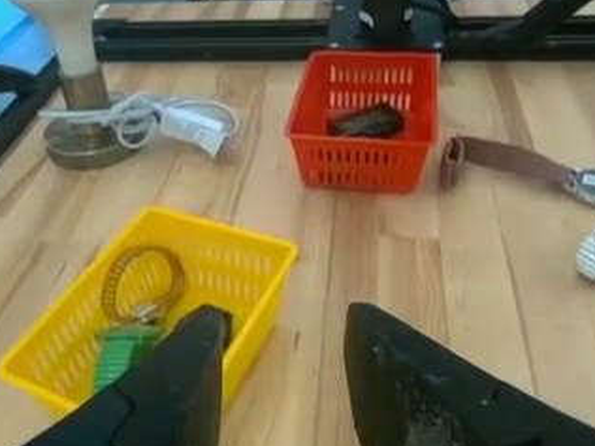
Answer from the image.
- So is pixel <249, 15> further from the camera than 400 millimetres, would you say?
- Yes.
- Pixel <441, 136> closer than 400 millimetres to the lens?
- No.
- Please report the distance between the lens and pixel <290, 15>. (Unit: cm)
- 78.4 centimetres.
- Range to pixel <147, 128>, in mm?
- 554 millimetres.
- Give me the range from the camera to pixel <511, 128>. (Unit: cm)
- 57.3 centimetres.
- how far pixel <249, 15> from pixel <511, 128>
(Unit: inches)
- 15.2 inches.
